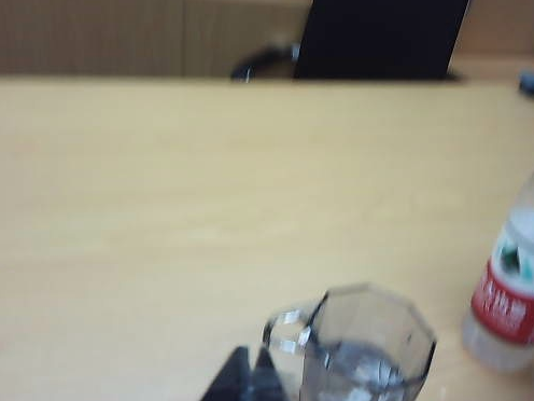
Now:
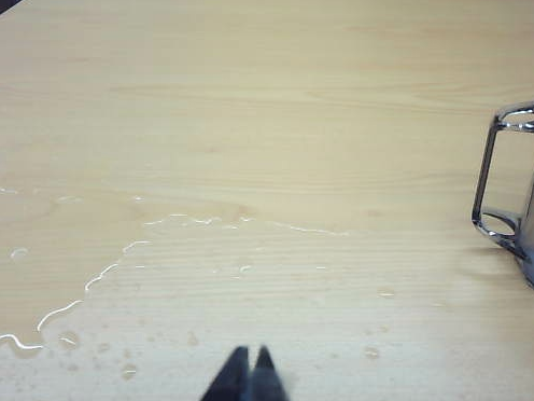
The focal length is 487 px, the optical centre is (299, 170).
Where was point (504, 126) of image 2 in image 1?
[273, 345]
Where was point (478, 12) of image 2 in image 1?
[277, 112]
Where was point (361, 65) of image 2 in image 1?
[166, 194]
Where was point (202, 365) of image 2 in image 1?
out of view
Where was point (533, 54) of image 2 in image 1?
[322, 164]
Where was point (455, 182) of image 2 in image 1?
[253, 340]
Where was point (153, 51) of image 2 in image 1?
out of view
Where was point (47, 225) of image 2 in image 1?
out of view
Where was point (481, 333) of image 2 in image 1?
out of view
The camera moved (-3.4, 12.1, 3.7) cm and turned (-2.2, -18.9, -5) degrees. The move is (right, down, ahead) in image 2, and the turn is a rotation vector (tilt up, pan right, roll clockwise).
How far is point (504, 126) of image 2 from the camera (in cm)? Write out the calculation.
In image 1: (273, 345)
Lens distortion: small
Without the rotation = (273, 345) rotated by (2.2, 18.9, 5) degrees = (421, 334)
Parallax in y = 334 - 126 = 208 px
Pixels from centre = 334 - 170 = 164 px
Depth = (focal length * move down - pixels from centre * move ahead) / parallax = (487 * 12.1 - 164 * 3.7) / 208 = (5892.7 - 606.8) / 208 = 5285.9 / 208 = 25.4 cm
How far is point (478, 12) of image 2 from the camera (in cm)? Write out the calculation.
In image 1: (277, 112)
Lens distortion: small
Without the rotation = (277, 112) rotated by (2.2, 18.9, 5) degrees = (448, 95)
Parallax in y = 95 - 12 = 83 px
Pixels from centre = 95 - 170 = -75 px
Depth = (focal length * move down - pixels from centre * move ahead) / parallax = (487 * 12.1 - (-75) * 3.7) / 83 = (5892.7 - (-277.5)) / 83 = 6170.2 / 83 = 74.3 cm
